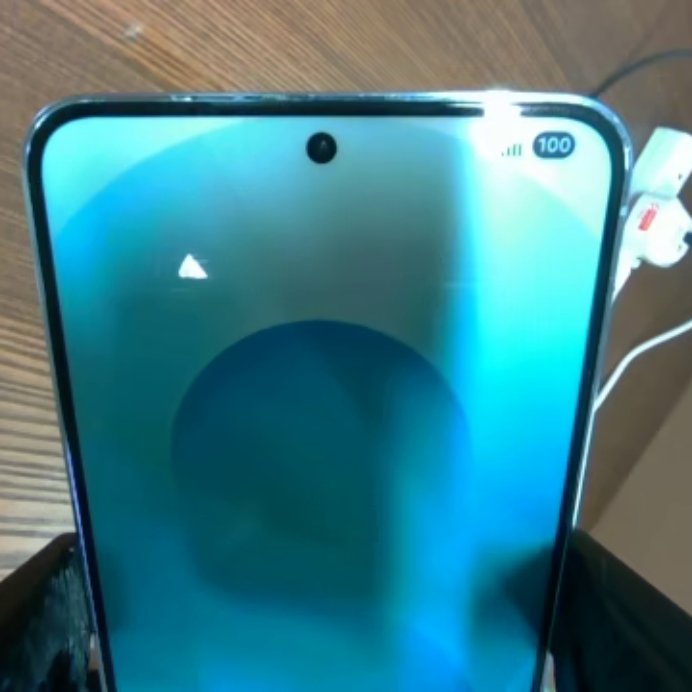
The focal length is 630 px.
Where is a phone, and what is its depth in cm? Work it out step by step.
Location: (327, 258)
Endpoints: (56, 392), (593, 392)
Apparent size = 593 - 56 = 537 px
Actual size ≈ 6.7 cm
Depth = focal length × actual size / apparent size = 630 × 6.7 / 537 = 7.9 cm
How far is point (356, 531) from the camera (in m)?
0.085
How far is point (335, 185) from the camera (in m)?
0.069
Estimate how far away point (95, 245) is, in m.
0.071
